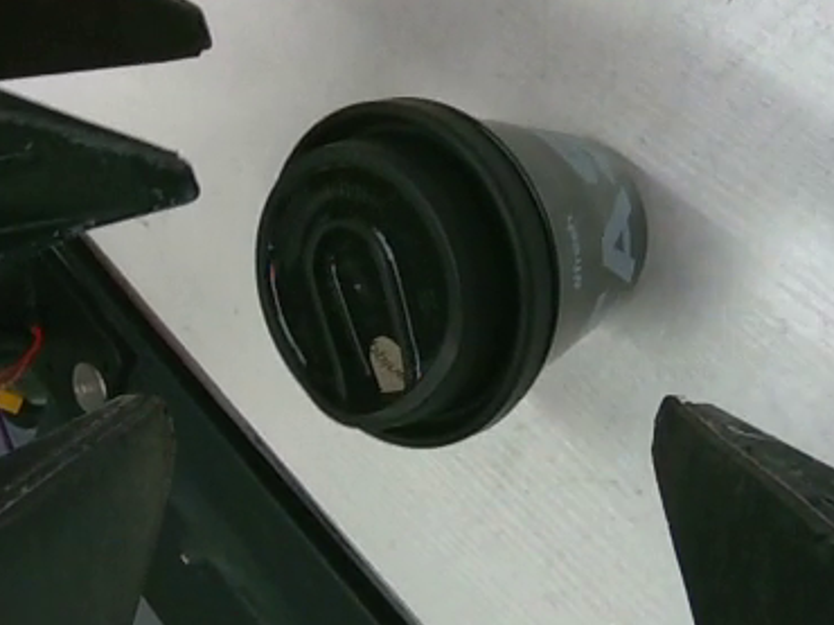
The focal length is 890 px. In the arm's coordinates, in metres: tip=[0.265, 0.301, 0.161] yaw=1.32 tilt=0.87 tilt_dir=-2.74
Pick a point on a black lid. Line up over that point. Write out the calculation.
Black lid: pixel (402, 229)
Where the gripper would land: (703, 243)
Gap right in the picture ≈ -0.035 m
Gap up in the picture ≈ 0.015 m
Picture right, in the arm's axes = (cos(yaw), sin(yaw)) = (cos(1.32), sin(1.32)) = (0.248, 0.969)
Picture up, in the arm's axes = (-sin(yaw), cos(yaw)) = (-0.969, 0.248)
Move = gap right * picture right + gap up * picture up = -0.035 * (0.248, 0.969) + 0.015 * (-0.969, 0.248) = (-0.023, -0.030) m
New position = tip + move = (0.265, 0.301) + (-0.023, -0.030) = (0.242, 0.271) m
Length of the move = sqrt((-0.023)^2 + (-0.030)^2) = 0.038 m
Lined up before moving (within 0.02 m)? 0.038 >= 0.02, so no
